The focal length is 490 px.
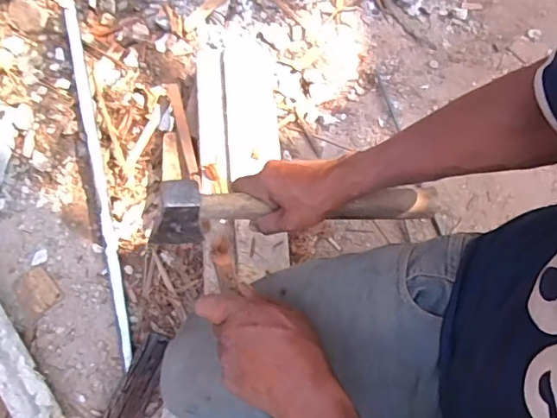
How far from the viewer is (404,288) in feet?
1.511

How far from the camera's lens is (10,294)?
741 millimetres

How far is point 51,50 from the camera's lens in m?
0.835

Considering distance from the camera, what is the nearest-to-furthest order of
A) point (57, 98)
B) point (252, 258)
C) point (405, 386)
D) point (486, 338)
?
point (486, 338), point (405, 386), point (252, 258), point (57, 98)

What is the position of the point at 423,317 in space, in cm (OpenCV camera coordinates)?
(13.2, 9.9, 44.7)

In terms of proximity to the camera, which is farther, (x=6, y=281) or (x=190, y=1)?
(x=190, y=1)

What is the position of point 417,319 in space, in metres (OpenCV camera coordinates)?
(0.127, 0.101, 0.448)

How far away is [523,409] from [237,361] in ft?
0.700

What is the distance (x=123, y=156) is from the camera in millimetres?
784

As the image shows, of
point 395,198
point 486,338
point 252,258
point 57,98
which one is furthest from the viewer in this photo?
point 57,98

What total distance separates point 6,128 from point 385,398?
71.7 centimetres

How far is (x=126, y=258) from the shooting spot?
2.493 ft

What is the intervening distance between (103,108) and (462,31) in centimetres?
64.8

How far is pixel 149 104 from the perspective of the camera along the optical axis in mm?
808

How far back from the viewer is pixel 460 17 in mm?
894

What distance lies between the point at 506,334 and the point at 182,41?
713mm

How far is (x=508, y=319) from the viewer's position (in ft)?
1.134

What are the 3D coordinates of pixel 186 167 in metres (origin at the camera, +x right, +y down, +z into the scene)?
(-0.136, -0.061, 0.728)

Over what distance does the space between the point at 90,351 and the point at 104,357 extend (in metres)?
0.023

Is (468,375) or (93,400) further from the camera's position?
(93,400)

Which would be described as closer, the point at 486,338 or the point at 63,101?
the point at 486,338

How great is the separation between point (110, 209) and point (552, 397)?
2.143 feet

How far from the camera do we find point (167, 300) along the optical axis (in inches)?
28.83
